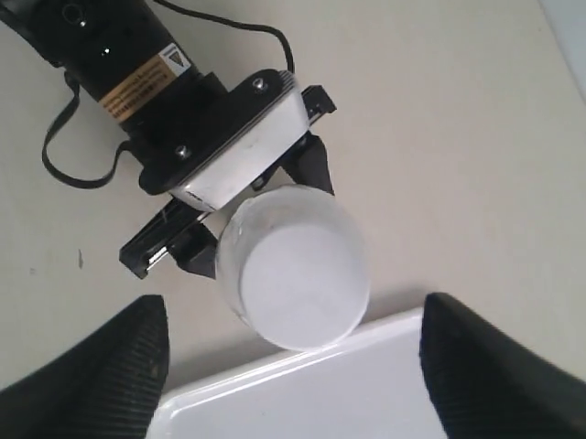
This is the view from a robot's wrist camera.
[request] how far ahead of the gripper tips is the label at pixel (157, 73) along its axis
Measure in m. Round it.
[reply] The label at pixel (157, 73): 0.15 m.
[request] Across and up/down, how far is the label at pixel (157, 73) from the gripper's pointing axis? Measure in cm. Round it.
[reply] Go 7 cm left and 5 cm up.
